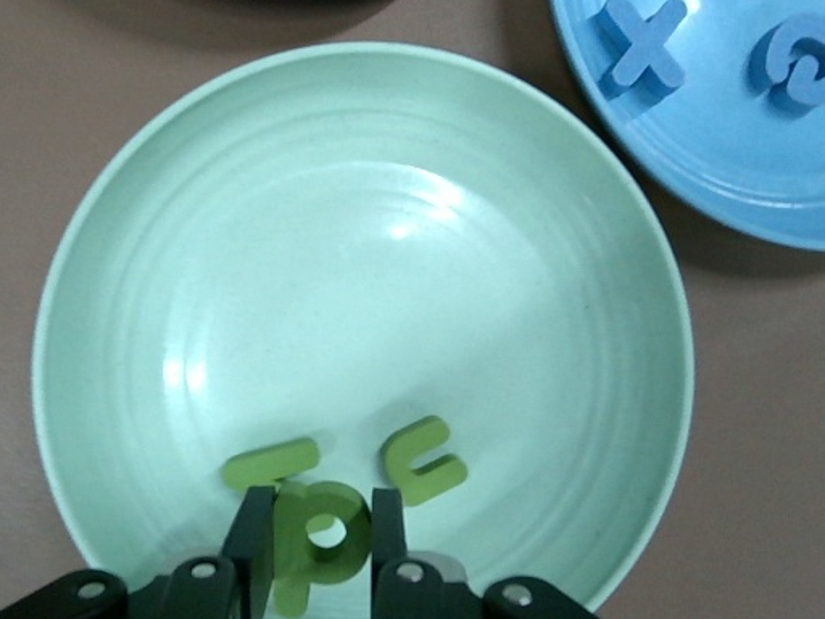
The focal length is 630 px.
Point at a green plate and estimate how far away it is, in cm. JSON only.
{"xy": [358, 242], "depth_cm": 20.8}
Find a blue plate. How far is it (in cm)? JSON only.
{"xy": [769, 163], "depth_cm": 22.2}
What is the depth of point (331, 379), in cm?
20.7
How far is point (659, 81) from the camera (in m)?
0.21
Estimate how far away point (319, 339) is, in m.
0.21
